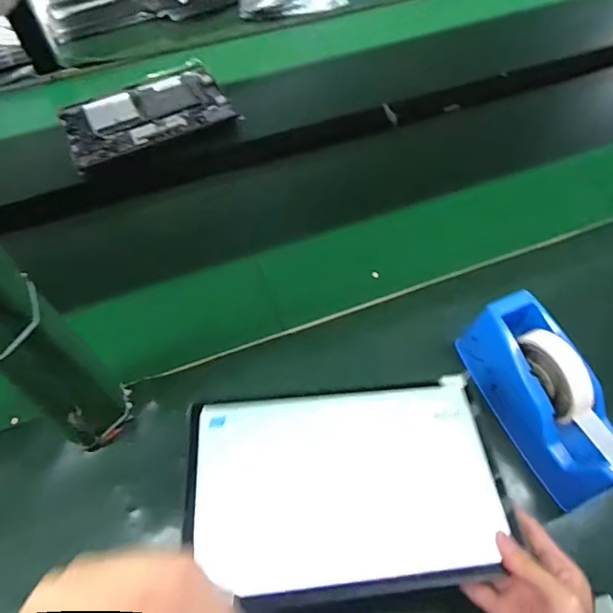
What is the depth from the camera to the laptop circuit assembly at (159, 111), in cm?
80.7
